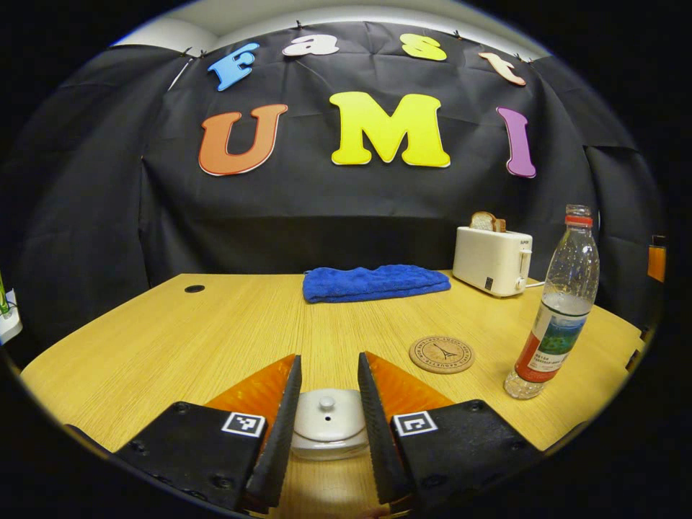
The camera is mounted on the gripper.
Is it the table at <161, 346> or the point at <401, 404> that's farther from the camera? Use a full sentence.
Comparing the point at <401, 404> and the table at <161, 346>, the more distant object is the table at <161, 346>.
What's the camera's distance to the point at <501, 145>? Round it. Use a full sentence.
The depth of the point at <501, 145> is 0.54 m.
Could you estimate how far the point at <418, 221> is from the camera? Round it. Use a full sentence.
From where the picture was taken, the point at <418, 221> is about 0.62 m away.
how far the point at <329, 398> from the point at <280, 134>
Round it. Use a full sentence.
The point at <280, 134> lies at a distance from the point at <329, 398> of about 0.75 m.
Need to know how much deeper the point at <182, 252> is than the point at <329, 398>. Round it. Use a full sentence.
The camera's distance to the point at <182, 252> is greater than its distance to the point at <329, 398> by 0.55 m.
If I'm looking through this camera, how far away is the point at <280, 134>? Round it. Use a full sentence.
The camera sees the point at <280, 134> at a depth of 0.60 m.
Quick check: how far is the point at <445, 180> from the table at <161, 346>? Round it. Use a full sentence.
The distance from the point at <445, 180> to the table at <161, 346> is 0.77 m.
